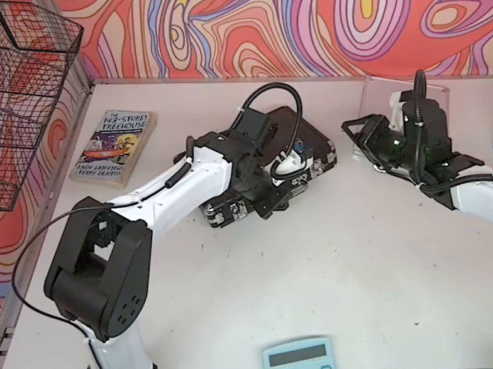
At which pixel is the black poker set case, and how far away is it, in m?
(302, 150), 0.808 m
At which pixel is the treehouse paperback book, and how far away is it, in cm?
(117, 144), 105.4 cm
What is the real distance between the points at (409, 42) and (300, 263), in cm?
62.4
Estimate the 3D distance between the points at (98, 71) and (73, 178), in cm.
34.2
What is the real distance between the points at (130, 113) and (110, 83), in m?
0.184
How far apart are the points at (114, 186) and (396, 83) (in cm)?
70.5
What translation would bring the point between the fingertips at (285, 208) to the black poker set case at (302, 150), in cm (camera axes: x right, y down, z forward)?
2.9, -11.5, -8.2
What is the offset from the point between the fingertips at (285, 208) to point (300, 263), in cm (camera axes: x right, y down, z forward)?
3.0, 11.3, 2.2
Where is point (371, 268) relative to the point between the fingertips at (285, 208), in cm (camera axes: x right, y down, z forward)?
16.8, 12.3, 1.6
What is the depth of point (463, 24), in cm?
114.4
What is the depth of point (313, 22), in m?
1.132
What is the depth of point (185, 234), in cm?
95.5
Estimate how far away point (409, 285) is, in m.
0.884
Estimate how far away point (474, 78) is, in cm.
125.7
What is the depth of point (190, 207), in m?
0.578
